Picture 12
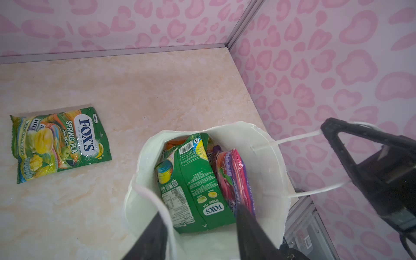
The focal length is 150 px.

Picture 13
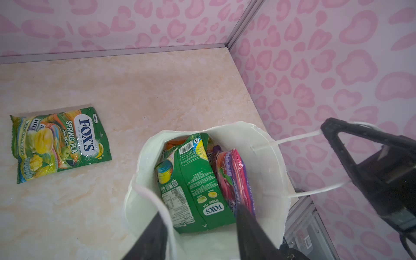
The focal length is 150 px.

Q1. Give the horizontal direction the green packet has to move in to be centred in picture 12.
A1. right

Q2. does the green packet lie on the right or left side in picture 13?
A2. left

